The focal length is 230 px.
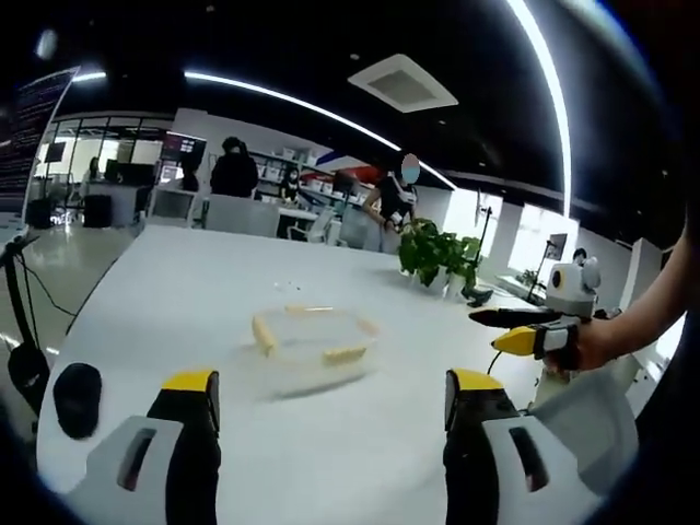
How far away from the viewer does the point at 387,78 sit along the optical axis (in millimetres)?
1936

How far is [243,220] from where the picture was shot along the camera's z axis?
130.3 cm

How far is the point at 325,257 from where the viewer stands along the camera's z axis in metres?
1.025

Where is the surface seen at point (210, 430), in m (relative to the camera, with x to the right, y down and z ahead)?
(-0.049, 0.061, 0.059)

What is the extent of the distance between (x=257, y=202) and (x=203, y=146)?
2.030m

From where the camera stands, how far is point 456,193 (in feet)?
18.061

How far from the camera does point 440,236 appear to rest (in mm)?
868

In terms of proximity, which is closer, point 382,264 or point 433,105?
point 382,264

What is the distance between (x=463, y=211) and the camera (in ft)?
17.463

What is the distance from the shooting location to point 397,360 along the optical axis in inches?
15.59

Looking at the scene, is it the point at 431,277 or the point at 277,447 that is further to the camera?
the point at 431,277

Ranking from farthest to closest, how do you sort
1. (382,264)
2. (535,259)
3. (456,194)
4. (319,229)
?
(456,194)
(535,259)
(319,229)
(382,264)

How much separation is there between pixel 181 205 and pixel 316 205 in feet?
13.979

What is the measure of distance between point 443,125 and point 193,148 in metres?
3.645

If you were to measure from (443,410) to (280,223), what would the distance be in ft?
10.188

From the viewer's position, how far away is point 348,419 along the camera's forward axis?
0.238 m

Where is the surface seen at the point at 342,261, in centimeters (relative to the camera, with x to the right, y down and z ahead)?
(0.1, -1.4, 104.3)

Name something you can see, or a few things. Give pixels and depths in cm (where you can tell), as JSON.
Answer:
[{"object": "white table", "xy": [165, 284], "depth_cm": 39.4}, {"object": "potted plant", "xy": [438, 253], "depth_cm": 81.1}, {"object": "black mouse", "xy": [78, 396]}, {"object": "clear plastic container", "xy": [311, 347]}]
